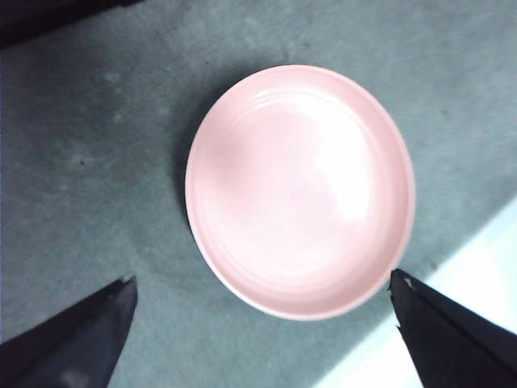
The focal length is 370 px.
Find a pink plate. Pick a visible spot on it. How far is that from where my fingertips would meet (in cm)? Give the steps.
Where the fingertips would meet: pixel (267, 282), depth ≈ 12.3 cm
Pink plate: pixel (300, 183), depth ≈ 32.0 cm
Ahead = object depth - fingertip depth = 32.0 - 12.3 = 19.7 cm
Right of the fingertips ≈ 3.1 cm
Down from the fingertips ≈ -3.9 cm
Total distance = √(ahead² + right² + down²) = √(19.7² + 3.1² + (-3.9)²) = 20.3 cm
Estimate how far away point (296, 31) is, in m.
0.34
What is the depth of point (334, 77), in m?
0.31
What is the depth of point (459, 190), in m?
0.39
